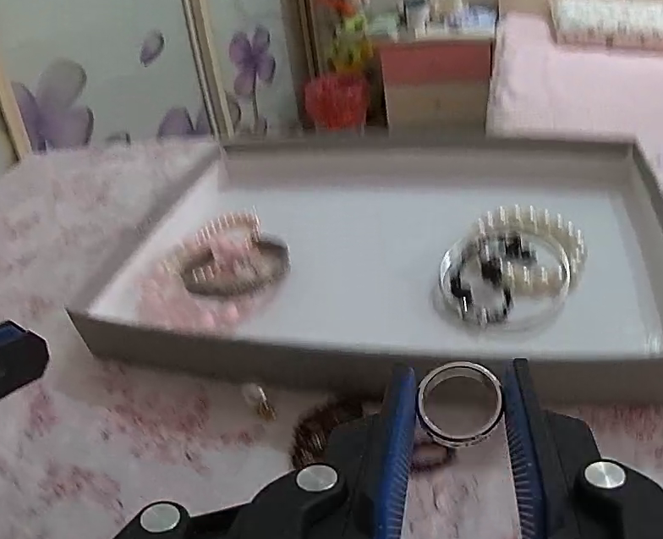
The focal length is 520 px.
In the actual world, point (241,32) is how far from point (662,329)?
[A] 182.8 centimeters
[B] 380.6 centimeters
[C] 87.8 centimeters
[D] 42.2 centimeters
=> [A]
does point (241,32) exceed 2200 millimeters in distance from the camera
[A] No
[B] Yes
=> [A]
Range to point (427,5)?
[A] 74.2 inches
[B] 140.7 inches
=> [A]
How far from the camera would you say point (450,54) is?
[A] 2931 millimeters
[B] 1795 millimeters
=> [B]
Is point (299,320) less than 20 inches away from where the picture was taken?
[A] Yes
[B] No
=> [A]
